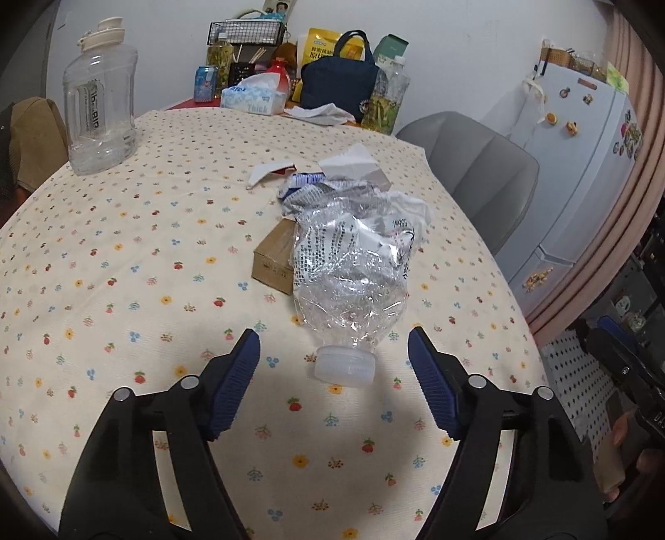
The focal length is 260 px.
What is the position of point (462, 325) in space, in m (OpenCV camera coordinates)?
(0.109, 0.050, 0.191)

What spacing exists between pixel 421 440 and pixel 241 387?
0.108 metres

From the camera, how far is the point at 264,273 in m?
0.167

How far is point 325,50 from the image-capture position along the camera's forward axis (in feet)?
1.972

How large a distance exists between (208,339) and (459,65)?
4.107 feet

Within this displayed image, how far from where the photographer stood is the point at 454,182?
68.3 centimetres

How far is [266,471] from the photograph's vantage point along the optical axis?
0.090 metres

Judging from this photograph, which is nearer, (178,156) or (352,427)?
(352,427)

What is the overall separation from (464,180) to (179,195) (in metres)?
0.727

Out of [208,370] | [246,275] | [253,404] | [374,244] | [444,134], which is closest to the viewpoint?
[208,370]

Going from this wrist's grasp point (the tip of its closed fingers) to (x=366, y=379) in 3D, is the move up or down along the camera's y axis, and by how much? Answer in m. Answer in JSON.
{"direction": "down", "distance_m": 0.024}

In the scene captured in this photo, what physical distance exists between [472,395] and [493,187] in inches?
27.35

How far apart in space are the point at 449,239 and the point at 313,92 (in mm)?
559

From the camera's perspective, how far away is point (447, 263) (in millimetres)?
250

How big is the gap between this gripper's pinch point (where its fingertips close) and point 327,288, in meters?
0.024

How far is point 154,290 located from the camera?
142 mm

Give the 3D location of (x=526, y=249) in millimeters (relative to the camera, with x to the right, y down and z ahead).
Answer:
(865, -72, 898)

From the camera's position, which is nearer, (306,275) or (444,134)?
(306,275)

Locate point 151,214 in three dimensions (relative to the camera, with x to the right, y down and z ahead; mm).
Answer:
(-168, -48, 192)

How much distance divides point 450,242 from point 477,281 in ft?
0.206

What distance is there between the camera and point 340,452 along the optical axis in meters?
0.106

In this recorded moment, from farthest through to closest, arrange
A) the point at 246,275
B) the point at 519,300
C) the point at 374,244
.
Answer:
the point at 519,300
the point at 246,275
the point at 374,244

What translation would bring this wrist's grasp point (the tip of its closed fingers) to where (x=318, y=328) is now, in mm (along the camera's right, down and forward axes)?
(-7, 1, 13)

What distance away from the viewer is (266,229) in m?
0.214

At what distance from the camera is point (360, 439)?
0.113m

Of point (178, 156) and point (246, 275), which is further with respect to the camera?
point (178, 156)

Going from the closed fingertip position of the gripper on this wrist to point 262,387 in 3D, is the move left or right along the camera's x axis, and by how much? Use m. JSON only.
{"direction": "left", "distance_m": 0.037}
